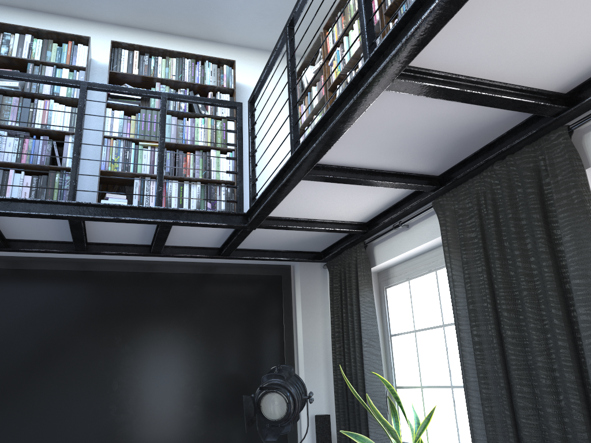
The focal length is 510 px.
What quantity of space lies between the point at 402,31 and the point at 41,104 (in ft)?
10.3

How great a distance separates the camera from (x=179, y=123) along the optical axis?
4142 millimetres

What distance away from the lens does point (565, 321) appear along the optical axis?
1.94m

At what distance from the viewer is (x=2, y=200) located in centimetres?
291

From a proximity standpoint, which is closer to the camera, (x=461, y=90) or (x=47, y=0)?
(x=461, y=90)

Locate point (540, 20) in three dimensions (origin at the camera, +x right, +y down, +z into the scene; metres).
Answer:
(0.77, -0.57, 1.62)

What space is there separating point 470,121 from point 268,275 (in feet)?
8.38

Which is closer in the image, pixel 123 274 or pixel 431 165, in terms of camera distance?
pixel 431 165

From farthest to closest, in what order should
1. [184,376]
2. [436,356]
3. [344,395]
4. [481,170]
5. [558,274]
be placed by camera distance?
[184,376], [344,395], [436,356], [481,170], [558,274]

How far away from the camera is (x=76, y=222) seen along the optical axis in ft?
10.3

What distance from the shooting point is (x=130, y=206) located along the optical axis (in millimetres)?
3114

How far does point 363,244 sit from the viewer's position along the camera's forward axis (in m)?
3.62

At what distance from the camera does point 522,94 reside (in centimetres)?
201

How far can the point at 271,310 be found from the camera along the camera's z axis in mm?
4285

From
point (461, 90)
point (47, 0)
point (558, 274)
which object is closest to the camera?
point (461, 90)

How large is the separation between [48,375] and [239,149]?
2.08 metres

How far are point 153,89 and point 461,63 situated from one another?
2.95 metres

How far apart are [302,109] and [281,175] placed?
77.8 inches

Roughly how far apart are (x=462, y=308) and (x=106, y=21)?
383cm

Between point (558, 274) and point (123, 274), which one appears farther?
point (123, 274)

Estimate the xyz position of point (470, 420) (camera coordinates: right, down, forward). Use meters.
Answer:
(0.83, 1.05, 2.44)

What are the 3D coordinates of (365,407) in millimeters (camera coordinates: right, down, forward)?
(428, 1260, 3119)

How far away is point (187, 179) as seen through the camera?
158 inches
